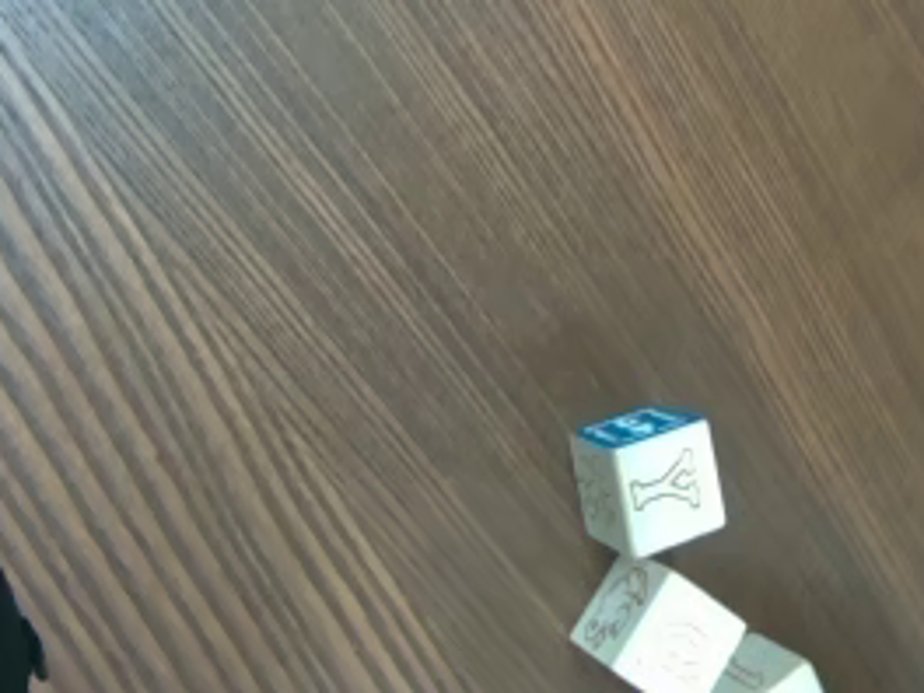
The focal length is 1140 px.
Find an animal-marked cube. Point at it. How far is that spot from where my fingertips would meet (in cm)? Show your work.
Where the fingertips would meet: at (568, 622), depth ≈ 9.5 cm
Animal-marked cube: at (642, 460), depth ≈ 29.6 cm
Ahead = object depth − fingertip depth = 29.6 − 9.5 = 20.1 cm
Right of the fingertips ≈ 1.7 cm
Down from the fingertips ≈ 2.9 cm
Distance = √(ahead² + right² + down²) = √(20.1² + 1.7² + 2.9²) = 20.4 cm
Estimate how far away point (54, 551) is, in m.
0.264
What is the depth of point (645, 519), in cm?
29.6
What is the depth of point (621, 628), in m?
0.301
